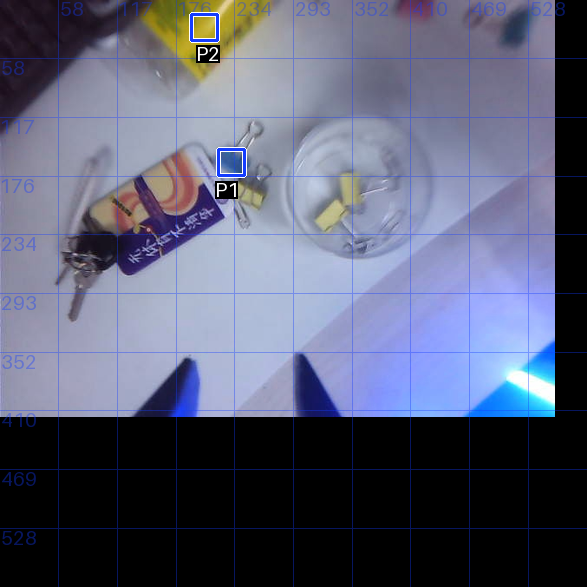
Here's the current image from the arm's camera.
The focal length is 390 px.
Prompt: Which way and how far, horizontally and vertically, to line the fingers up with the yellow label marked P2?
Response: The in-plane displacement between the gripper axis and the yellow label marked P2 amounts to 0.052 m left and 0.056 m up.

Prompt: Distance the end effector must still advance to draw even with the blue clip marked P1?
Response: The along-axis distance from the fingertips to the blue clip marked P1 works out to 0.241 m.

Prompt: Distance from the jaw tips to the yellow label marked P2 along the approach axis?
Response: Along the tool axis, the yellow label marked P2 sits beyond the tool tip by 0.250 m.

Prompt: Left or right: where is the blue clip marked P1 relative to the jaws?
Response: Aligning the TCP with the blue clip marked P1 requires a shift to the left.

